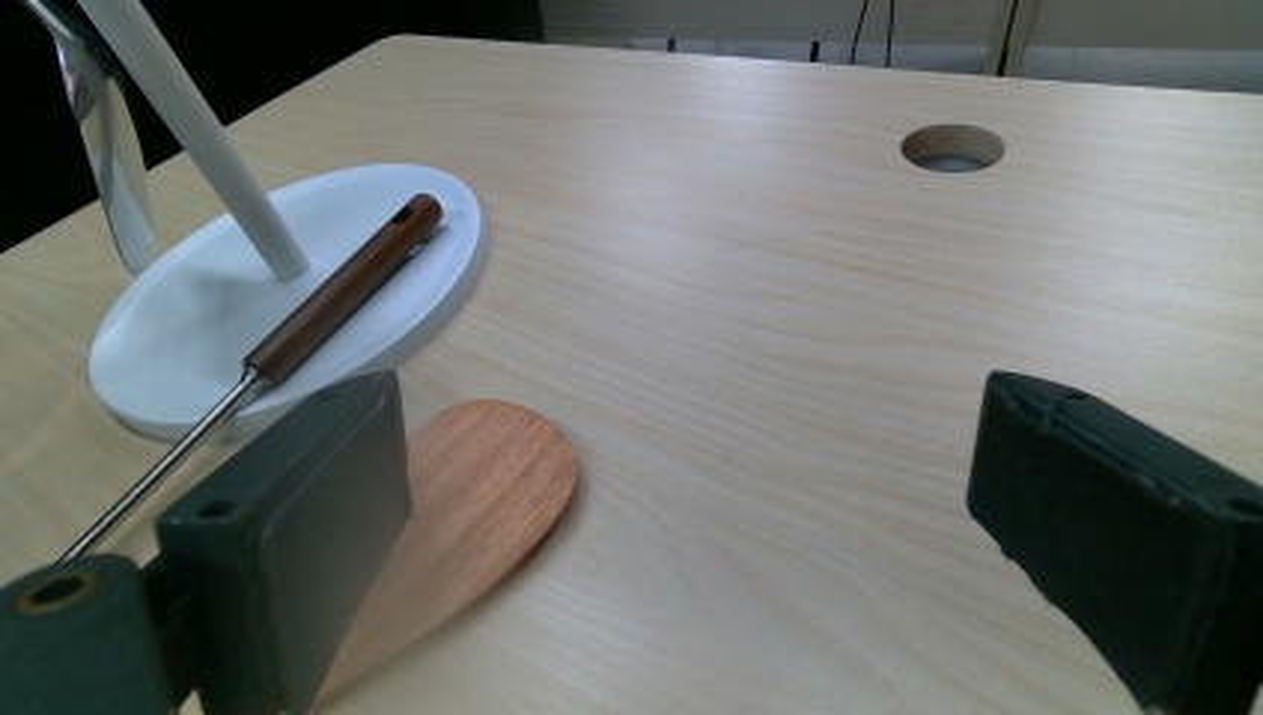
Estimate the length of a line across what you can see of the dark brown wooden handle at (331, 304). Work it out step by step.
Actual size ≈ 12.1 cm
Opposite edges: (258, 374), (438, 204)
Apparent size = √((438 − 258)² + (374 − 204)²) = 248 px
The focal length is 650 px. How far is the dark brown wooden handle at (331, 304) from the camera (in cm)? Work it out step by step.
Depth = focal length × actual size / apparent size = 650 × 12.1 / 248 = 31.7 cm
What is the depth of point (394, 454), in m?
0.089
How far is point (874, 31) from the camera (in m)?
1.286
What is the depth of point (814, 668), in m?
0.176
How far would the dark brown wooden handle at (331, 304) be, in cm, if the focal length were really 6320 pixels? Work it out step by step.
Depth = focal length × actual size / apparent size = 6320 × 12.1 / 248 = 308.4 cm
